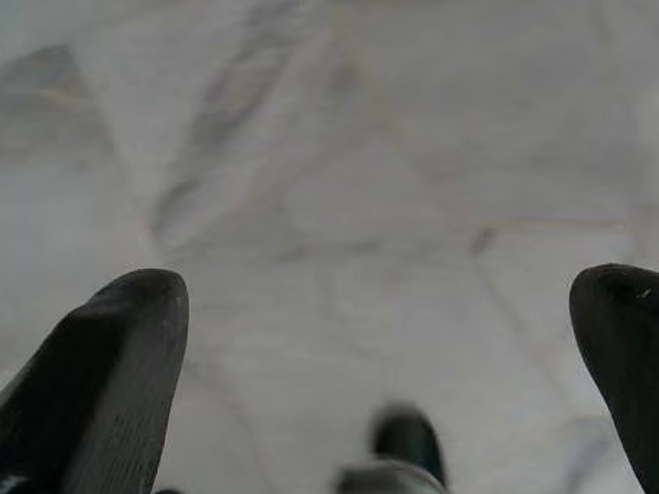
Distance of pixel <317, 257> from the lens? approx. 666 millimetres
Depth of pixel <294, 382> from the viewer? approx. 642 millimetres
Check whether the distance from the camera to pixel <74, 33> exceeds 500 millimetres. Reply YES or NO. YES
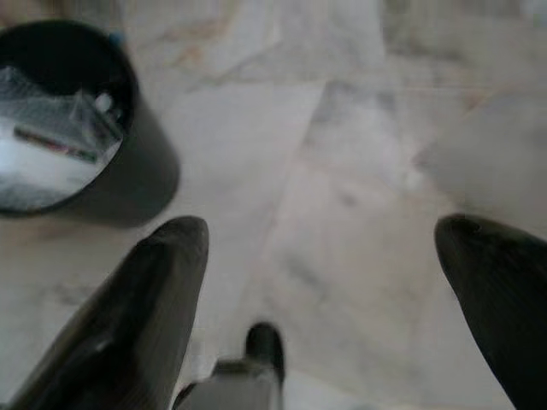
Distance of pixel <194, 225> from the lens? approx. 91 millimetres
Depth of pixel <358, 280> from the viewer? approx. 644 millimetres
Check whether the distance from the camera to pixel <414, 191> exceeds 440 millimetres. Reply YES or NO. YES
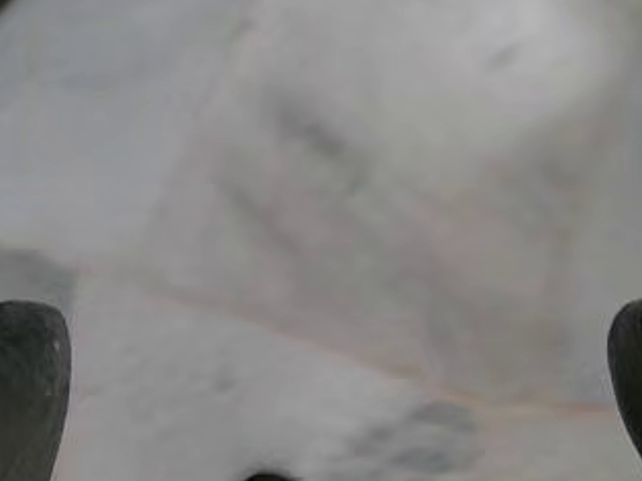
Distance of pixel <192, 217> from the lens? approx. 670 millimetres
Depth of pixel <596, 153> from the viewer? approx. 690 millimetres
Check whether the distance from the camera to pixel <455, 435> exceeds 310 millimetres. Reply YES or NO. YES
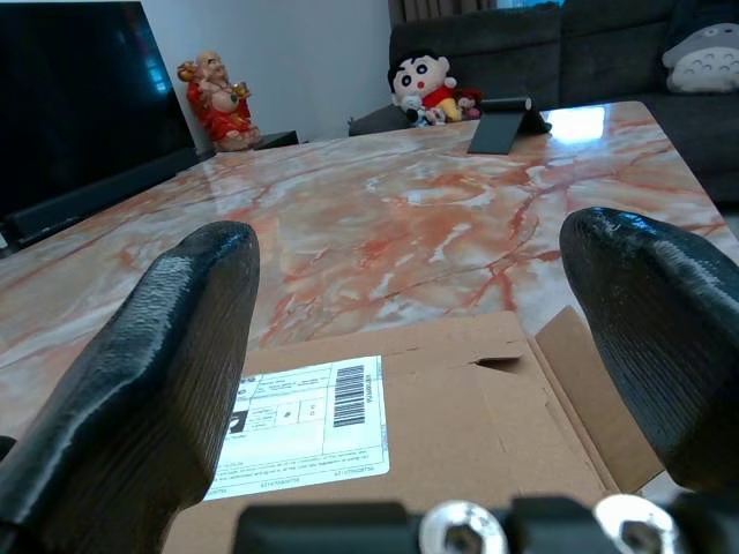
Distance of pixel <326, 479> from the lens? approx. 198 millimetres
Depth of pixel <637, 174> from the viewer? approx. 447 millimetres
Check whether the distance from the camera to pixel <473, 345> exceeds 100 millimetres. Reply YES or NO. YES
